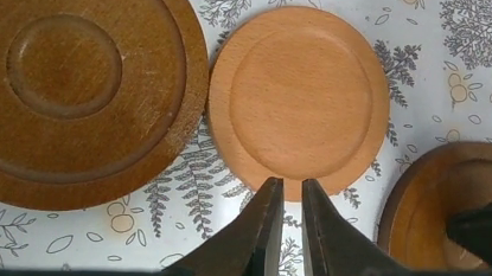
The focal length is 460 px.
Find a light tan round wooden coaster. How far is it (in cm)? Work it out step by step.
Position in the image: (296, 98)
Endpoints: (298, 6), (298, 198)
Apparent span = 198 - 6 = 192 px
True span ≈ 8.8 cm
Depth = focal length · true span / apparent span = 460 · 8.8 / 192 = 21.1 cm
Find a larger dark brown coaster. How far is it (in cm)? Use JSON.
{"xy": [52, 62], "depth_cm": 17.5}
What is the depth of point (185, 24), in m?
0.188
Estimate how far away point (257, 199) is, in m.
0.123
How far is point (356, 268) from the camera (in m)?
0.079
